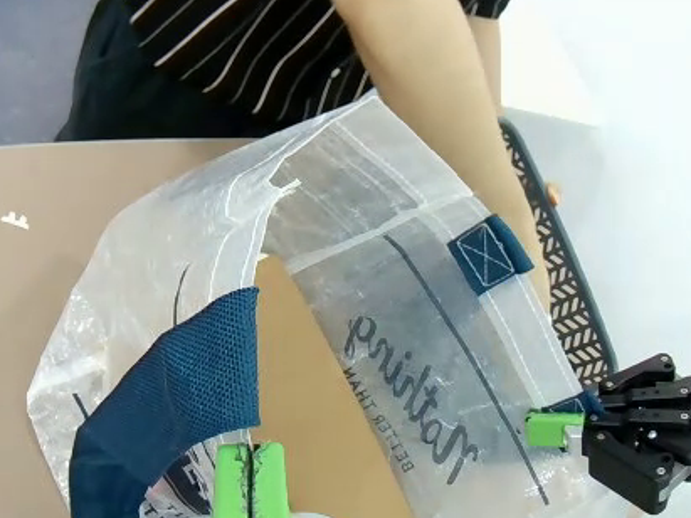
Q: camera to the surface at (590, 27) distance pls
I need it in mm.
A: Approx. 1348 mm.
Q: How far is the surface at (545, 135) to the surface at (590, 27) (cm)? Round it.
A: Approx. 30 cm.
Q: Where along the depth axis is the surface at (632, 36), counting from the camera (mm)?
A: Approx. 1280 mm.
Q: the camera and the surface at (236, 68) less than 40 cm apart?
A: No.
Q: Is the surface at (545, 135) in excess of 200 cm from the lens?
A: No.
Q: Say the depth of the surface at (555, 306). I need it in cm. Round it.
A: Approx. 80 cm.
